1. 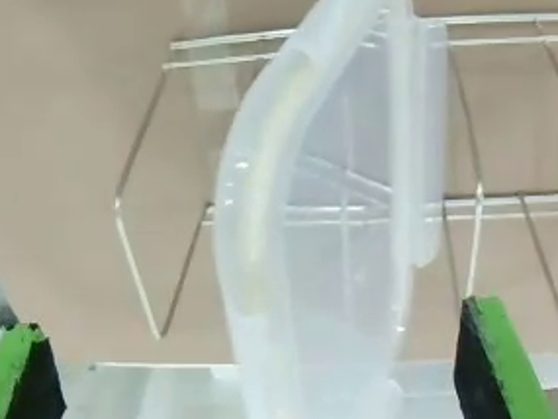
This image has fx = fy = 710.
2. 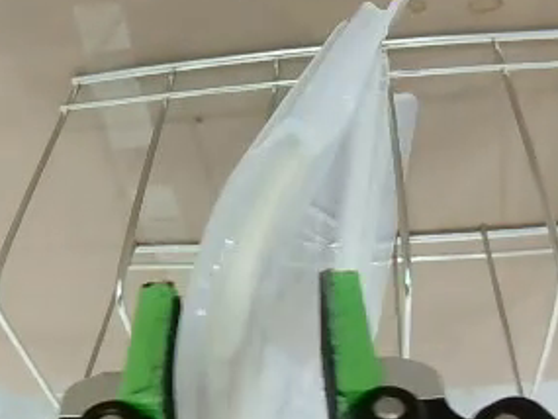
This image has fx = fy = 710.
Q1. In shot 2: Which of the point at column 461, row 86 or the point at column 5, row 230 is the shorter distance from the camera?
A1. point at column 461, row 86

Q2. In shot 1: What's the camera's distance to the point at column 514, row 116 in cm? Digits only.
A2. 28.9

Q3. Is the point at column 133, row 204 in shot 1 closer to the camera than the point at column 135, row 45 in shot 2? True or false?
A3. false

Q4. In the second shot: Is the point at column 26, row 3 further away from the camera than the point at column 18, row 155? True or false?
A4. false

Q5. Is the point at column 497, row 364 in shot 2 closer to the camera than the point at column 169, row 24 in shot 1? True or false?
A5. false

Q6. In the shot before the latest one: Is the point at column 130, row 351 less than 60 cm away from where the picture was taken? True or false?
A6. true

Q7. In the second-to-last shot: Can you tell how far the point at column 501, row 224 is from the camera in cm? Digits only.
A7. 32.4

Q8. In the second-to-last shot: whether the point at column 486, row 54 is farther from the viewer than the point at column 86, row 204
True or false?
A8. false

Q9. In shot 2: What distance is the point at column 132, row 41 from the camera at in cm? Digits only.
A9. 24.0

